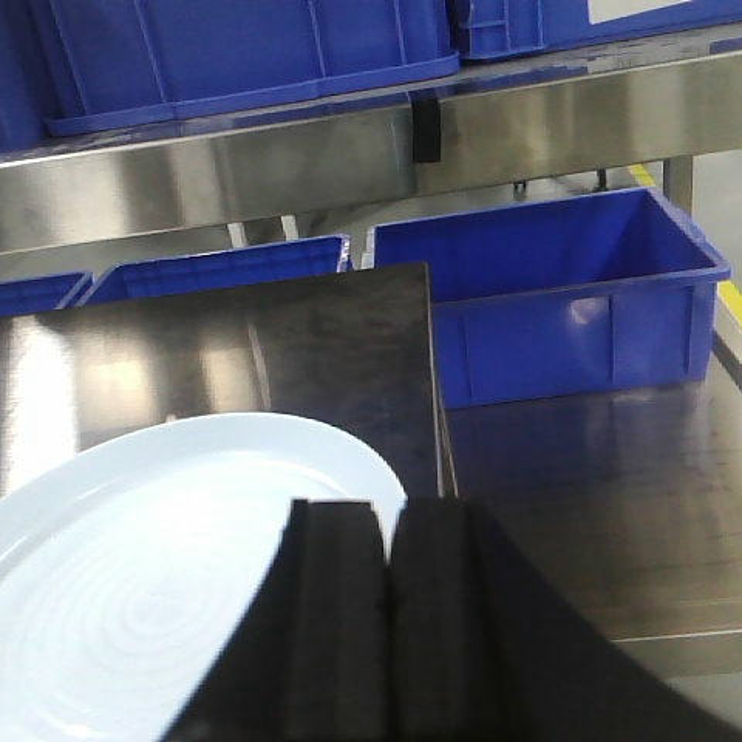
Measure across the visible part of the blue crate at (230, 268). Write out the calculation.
Actual size ≈ 37.8 cm
Edges: (92, 287), (347, 252)
Size in pixels = √((347 - 92)² + (287 - 252)²) = 257 px
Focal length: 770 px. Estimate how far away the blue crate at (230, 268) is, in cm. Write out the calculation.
Depth = focal length · actual size / size in pixels = 770 · 37.8 / 257 = 113.3 cm
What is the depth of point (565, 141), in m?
0.49
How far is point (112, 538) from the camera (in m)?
0.32
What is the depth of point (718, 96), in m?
0.47
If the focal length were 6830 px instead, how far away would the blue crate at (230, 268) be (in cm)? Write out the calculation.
Depth = focal length · actual size / size in pixels = 6830 · 37.8 / 257 = 1004.6 cm
